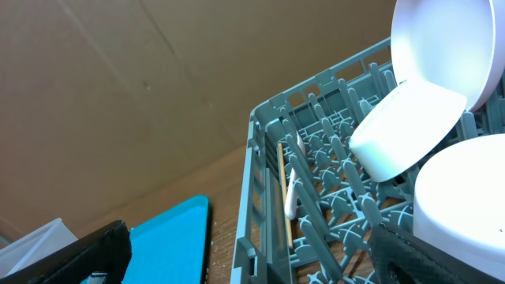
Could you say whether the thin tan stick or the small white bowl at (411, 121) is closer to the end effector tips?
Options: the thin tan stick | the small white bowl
the small white bowl
